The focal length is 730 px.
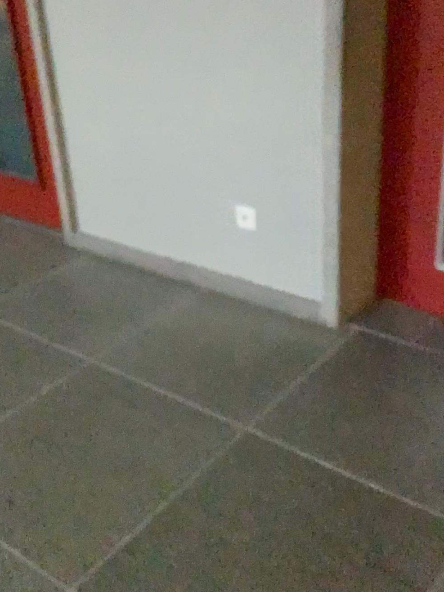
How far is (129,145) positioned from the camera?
9.83 feet

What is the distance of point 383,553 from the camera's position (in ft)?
5.76

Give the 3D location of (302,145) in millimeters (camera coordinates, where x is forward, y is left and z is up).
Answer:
(2459, -274, 515)

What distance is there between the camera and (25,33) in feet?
10.2

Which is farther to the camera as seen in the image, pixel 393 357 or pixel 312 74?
pixel 393 357

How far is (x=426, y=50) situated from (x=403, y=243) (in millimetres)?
696

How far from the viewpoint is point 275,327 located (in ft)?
8.89

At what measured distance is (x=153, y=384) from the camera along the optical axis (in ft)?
7.95

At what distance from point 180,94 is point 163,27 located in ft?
0.83

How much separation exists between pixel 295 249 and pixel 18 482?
4.08 feet

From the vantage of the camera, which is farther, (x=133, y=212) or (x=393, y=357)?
(x=133, y=212)

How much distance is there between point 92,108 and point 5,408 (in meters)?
1.36

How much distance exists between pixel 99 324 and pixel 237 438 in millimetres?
868

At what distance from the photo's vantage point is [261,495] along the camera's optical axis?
195 cm

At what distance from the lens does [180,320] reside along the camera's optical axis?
2791mm

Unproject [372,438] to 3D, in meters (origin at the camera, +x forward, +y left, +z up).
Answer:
(2.12, -0.43, -0.41)

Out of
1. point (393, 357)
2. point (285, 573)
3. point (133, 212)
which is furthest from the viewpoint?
point (133, 212)

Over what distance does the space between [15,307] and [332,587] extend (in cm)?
176

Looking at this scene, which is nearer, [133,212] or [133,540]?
[133,540]

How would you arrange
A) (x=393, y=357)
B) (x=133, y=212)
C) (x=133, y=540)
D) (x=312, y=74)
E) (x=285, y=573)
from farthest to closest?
(x=133, y=212) > (x=393, y=357) > (x=312, y=74) > (x=133, y=540) > (x=285, y=573)

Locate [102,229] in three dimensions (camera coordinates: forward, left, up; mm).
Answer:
(3320, 544, 304)

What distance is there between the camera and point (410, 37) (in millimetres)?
2320

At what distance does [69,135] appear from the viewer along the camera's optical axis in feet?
10.5
